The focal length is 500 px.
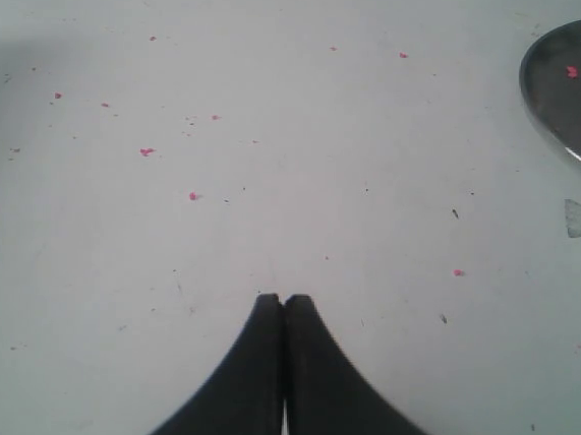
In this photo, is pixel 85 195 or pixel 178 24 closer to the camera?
pixel 85 195

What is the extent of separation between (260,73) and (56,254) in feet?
0.736

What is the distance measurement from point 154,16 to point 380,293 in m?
0.379

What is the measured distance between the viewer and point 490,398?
0.234 metres

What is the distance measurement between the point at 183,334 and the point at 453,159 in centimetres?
21.3

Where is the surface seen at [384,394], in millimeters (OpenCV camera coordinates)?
(43, 81, 236)

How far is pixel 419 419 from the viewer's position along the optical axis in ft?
0.750

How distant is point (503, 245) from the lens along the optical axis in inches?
11.60

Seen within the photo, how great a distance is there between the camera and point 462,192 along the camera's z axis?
1.063 ft

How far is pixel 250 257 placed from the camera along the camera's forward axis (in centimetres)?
29.0

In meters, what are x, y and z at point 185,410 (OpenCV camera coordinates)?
(-0.015, 0.027, 0.072)

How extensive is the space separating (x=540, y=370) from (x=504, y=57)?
289 millimetres

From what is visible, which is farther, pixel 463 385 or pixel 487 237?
pixel 487 237

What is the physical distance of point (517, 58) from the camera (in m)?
0.431

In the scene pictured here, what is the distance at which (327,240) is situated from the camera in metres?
0.298

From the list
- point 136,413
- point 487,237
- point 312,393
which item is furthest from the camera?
point 487,237

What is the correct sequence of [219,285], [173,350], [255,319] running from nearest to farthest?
[255,319], [173,350], [219,285]

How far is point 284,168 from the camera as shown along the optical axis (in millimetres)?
342

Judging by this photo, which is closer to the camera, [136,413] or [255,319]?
[255,319]

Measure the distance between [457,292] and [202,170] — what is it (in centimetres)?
17.9

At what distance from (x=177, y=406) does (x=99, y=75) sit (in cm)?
30.5

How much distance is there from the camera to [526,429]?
0.738 feet

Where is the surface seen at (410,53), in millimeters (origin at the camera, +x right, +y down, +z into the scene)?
(105, -144, 440)
